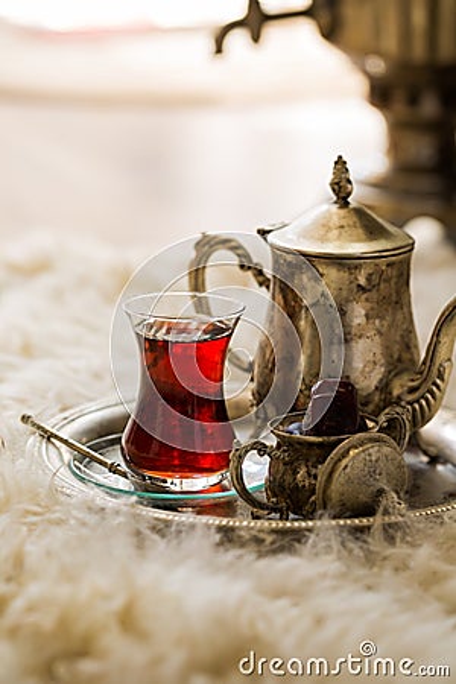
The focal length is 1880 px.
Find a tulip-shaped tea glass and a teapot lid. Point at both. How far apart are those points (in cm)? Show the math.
Tulip-shaped tea glass: pixel (180, 391), depth ≈ 84.8 cm
Teapot lid: pixel (341, 228), depth ≈ 86.7 cm
Offset in the image plane ≈ 10.5 cm
Depth offset = 86.7 - 84.8 = 1.9 cm
Distance = √(offset in the image plane² + depth offset²) = √(10.5² + 1.9²) = 10.7 cm
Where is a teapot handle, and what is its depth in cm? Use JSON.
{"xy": [243, 265], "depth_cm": 91.0}
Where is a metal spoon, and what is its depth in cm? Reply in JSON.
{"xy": [75, 446], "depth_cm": 87.1}
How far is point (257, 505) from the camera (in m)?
0.815
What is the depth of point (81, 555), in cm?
78.0
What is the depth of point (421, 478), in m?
0.884
